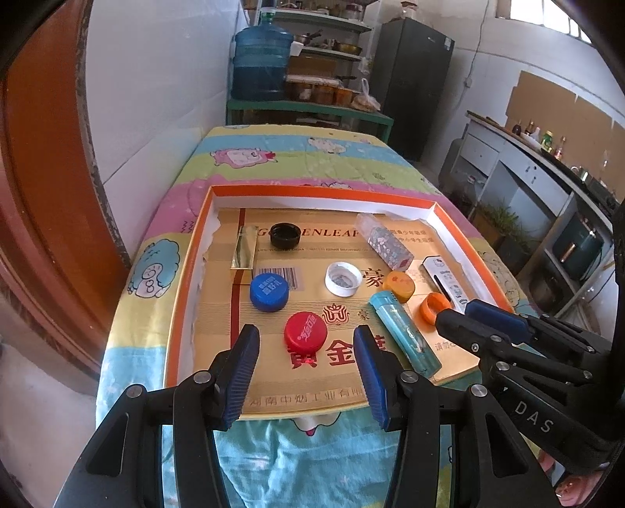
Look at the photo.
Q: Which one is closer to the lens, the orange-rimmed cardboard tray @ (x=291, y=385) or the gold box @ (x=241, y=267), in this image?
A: The orange-rimmed cardboard tray
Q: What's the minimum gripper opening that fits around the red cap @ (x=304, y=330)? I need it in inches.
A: 1.1 in
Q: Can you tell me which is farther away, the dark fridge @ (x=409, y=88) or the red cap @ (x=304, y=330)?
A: The dark fridge
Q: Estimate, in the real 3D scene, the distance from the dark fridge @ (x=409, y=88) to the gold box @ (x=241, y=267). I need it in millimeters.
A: 2287 mm
